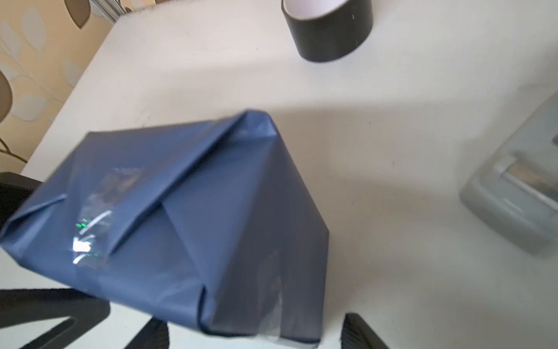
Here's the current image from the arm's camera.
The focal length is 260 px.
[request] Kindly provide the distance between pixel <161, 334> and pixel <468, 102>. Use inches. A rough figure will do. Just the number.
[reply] 10
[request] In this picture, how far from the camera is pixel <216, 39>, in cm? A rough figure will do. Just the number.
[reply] 39
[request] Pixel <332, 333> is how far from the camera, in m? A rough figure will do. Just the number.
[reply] 0.18
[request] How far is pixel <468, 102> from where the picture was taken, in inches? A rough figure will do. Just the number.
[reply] 8
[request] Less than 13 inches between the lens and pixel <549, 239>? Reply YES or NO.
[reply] YES
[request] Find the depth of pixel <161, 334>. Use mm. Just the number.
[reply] 85
